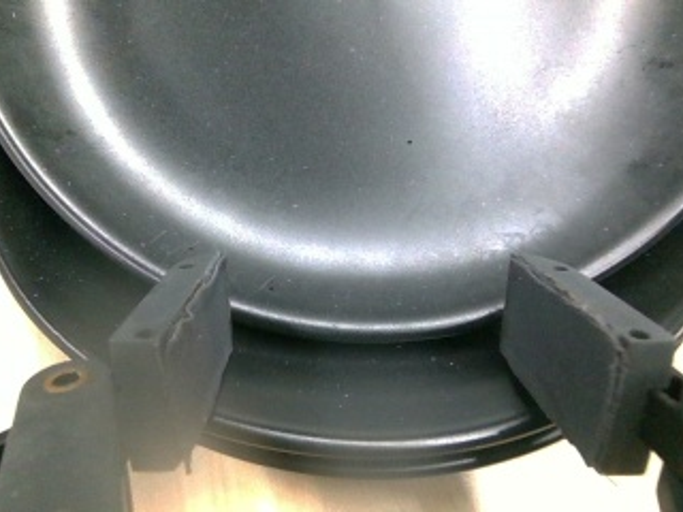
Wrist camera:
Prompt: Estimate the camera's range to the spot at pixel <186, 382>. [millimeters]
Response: In this image, the depth of the spot at pixel <186, 382> is roughly 68 mm.

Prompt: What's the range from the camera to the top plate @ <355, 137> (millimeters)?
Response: The top plate @ <355, 137> sits 123 mm from the camera.

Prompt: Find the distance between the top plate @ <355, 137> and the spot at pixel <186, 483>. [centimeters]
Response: The real-world distance between the top plate @ <355, 137> and the spot at pixel <186, 483> is approximately 9.7 cm.

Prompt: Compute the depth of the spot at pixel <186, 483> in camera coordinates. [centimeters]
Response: Relative to the camera, the spot at pixel <186, 483> sits at a depth of 11.3 cm.

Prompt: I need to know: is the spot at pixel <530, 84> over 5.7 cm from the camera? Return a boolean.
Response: True

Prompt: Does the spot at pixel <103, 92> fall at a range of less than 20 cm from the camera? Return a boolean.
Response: True

